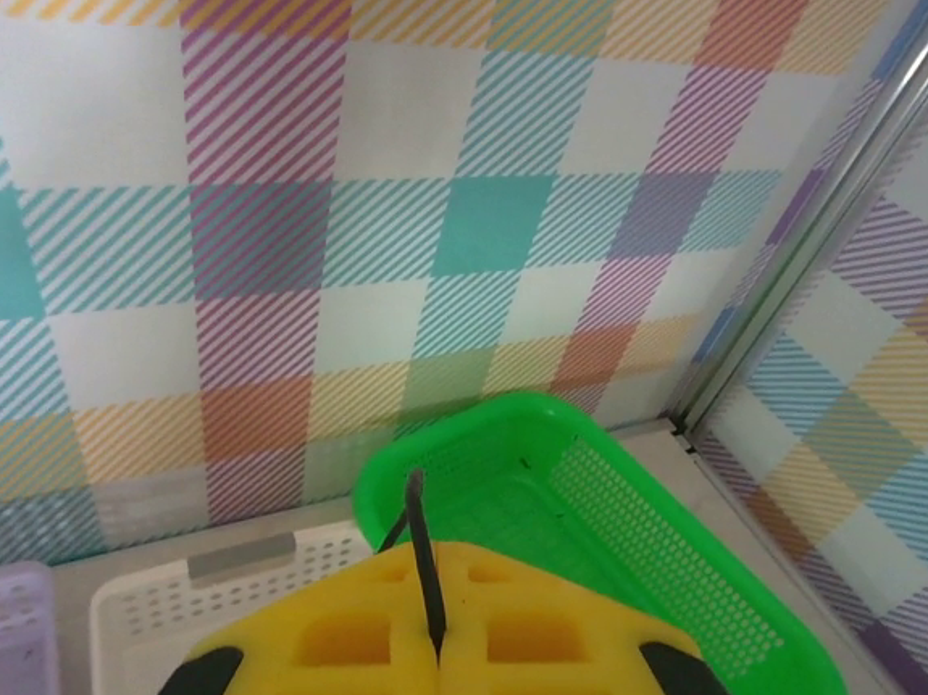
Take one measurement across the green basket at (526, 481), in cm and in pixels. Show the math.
Actual span ≈ 36.8 cm
Opposite edges: (397, 440), (810, 633)
Span in the image = √((810 - 397)² + (633 - 440)²) = 456 px
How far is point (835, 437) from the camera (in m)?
0.679
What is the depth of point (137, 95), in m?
0.325
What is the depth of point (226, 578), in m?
0.483
